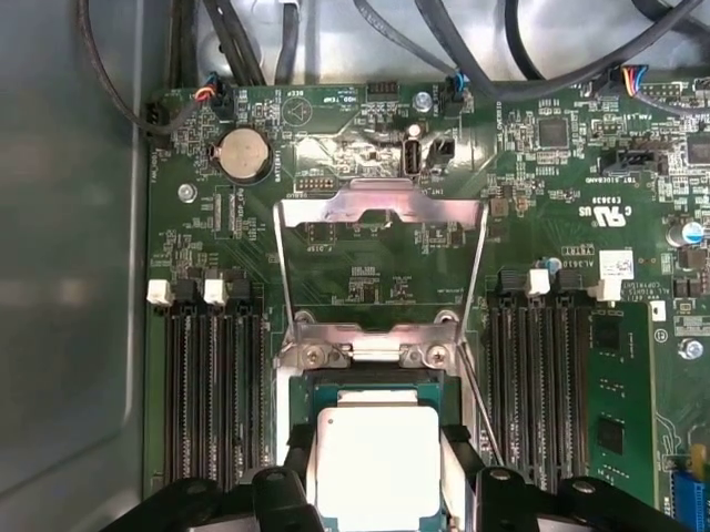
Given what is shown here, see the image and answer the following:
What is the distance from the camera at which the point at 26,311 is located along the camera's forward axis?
0.380ft

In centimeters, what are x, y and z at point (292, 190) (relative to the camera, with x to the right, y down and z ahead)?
(-2.4, -3.2, 17.5)

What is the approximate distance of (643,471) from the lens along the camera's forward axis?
135mm

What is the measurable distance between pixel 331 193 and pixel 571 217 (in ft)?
0.312

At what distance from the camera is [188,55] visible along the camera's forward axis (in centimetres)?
19.5

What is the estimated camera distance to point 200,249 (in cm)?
17.4

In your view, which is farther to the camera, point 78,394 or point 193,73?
point 193,73

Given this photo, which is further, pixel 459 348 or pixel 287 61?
pixel 287 61

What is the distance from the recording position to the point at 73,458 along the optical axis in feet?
0.438

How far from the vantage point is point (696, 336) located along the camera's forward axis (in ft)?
0.548

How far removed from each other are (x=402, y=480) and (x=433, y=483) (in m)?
0.011

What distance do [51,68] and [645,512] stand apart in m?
0.190

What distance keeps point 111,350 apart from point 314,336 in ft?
0.236

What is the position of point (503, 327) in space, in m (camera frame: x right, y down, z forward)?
(0.057, 0.022, 0.167)

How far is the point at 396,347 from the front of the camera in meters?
0.164

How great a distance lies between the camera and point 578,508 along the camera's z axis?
0.320ft

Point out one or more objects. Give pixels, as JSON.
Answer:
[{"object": "cpu cover", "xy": [383, 204]}, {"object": "thin wire locking lever", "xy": [477, 396]}]

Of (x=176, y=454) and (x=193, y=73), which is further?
(x=193, y=73)
